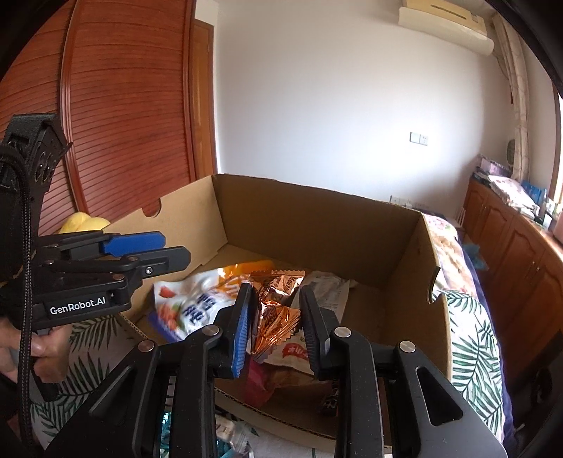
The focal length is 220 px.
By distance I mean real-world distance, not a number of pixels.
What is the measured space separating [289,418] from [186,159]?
3.838ft

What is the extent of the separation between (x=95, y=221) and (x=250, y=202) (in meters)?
0.568

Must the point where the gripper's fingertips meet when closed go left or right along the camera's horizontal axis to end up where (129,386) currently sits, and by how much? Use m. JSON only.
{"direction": "left", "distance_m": 0.050}

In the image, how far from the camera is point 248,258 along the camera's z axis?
32.1 centimetres

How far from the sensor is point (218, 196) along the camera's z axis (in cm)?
31.3

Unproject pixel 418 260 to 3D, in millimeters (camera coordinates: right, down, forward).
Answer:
(130, 24, 166)

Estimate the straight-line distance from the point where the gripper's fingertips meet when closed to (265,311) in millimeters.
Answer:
29

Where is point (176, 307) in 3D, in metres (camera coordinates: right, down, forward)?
(-0.106, 0.077, 0.204)

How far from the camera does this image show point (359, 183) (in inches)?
67.14

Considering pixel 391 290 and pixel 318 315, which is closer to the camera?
pixel 318 315

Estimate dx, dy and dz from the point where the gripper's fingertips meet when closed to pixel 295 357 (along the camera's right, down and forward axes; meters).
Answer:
(0.016, 0.071, 0.038)

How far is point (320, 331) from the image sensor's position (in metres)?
0.076

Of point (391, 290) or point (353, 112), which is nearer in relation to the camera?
point (391, 290)

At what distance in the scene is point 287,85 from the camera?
1.448 meters

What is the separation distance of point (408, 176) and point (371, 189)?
35.6 centimetres

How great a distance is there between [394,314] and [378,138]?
168.5 cm

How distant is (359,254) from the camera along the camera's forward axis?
0.824ft

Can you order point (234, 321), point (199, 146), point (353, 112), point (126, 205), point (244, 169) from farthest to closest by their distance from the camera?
point (244, 169)
point (353, 112)
point (199, 146)
point (126, 205)
point (234, 321)

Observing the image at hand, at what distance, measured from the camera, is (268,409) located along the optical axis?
14.2 cm

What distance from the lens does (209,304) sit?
0.701ft

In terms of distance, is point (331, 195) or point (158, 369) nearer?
point (158, 369)

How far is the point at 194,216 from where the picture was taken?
11.14 inches

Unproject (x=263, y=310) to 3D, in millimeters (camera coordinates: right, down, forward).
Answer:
(-6, 37, 100)

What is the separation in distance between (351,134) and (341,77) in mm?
476

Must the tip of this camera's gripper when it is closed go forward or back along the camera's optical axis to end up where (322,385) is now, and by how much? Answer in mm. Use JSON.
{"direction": "forward", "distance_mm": 25}

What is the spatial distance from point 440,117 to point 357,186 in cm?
98.6

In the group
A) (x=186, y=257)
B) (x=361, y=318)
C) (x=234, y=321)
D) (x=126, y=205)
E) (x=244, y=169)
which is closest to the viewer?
(x=234, y=321)
